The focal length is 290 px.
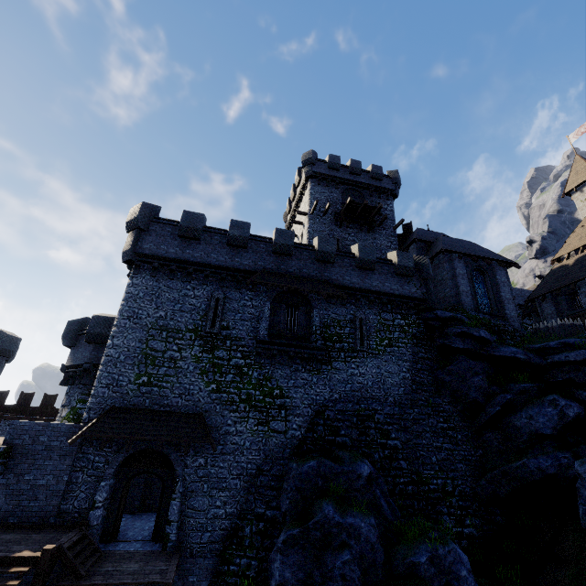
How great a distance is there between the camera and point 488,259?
24031 mm

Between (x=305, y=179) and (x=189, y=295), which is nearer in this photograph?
(x=189, y=295)

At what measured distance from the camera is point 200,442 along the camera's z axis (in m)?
14.0

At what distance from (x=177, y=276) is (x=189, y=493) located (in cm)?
1145

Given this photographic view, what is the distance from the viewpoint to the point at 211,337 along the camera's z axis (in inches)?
664

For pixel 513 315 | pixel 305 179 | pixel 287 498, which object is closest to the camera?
pixel 287 498

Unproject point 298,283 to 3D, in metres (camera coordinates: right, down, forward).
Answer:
(0.32, -0.61, 18.50)

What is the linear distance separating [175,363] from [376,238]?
74.6 feet

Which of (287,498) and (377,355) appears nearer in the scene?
(287,498)

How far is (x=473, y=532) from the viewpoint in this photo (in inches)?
580

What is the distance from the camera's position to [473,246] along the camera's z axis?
25.7 metres

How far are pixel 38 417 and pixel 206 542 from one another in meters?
22.7

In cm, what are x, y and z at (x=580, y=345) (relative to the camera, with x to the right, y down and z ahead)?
(1697, 310, 1727)

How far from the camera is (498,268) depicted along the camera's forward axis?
24.0m

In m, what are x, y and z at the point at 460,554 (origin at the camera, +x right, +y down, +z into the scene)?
(6.67, 10.43, 11.69)

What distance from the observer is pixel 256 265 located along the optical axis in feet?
62.1

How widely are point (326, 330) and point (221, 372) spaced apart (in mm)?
6856

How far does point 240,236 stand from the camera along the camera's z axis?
18.9 m

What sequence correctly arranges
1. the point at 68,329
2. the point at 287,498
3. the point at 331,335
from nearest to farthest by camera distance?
1. the point at 287,498
2. the point at 331,335
3. the point at 68,329

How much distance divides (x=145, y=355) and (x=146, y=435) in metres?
4.00

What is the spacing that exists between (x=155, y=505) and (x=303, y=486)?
438 inches

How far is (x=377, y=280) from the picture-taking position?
20.6m

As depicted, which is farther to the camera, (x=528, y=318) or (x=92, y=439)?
(x=528, y=318)
